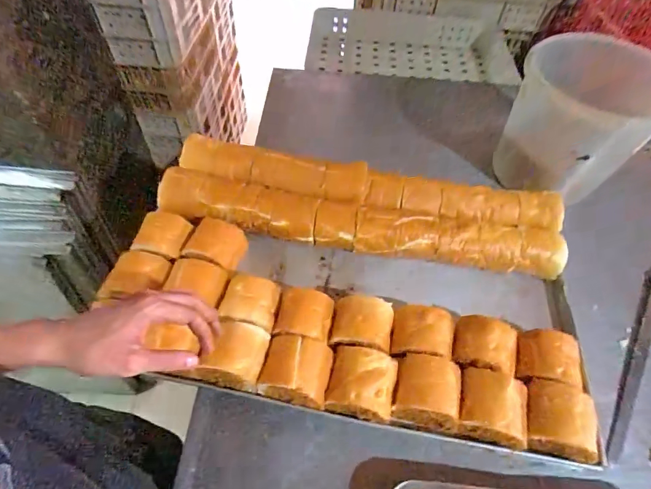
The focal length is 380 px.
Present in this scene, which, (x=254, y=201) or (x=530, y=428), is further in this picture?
(x=254, y=201)

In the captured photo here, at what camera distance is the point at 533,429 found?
18.75 inches

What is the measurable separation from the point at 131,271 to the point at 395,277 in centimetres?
42.1

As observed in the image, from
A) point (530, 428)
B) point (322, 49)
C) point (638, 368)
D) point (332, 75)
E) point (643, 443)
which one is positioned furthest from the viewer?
point (322, 49)

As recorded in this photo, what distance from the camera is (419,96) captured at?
1039 millimetres

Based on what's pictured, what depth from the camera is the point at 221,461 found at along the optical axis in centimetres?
49.0

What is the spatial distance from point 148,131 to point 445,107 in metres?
1.019

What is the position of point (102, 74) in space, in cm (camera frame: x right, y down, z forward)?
(-67.1, -51.0, 115.7)

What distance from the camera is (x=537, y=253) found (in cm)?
64.4

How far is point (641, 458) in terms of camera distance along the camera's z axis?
1.675ft

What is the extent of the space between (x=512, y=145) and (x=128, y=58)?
1092 millimetres

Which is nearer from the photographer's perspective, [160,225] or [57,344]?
[57,344]

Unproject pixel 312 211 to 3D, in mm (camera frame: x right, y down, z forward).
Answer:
(-22, -55, 633)

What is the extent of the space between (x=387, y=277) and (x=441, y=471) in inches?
11.51

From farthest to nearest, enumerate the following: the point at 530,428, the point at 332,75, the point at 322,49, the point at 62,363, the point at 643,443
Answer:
1. the point at 322,49
2. the point at 332,75
3. the point at 643,443
4. the point at 530,428
5. the point at 62,363

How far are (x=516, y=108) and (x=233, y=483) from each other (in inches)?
31.70

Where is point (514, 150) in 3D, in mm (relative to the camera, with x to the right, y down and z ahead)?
(396, -197, 804)

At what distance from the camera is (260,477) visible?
0.486 meters

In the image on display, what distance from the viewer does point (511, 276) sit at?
2.173 ft

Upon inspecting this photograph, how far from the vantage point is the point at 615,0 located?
137.2 cm

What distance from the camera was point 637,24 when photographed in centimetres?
141.9

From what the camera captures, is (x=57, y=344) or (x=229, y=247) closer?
(x=57, y=344)

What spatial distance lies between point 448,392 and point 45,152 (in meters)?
1.100
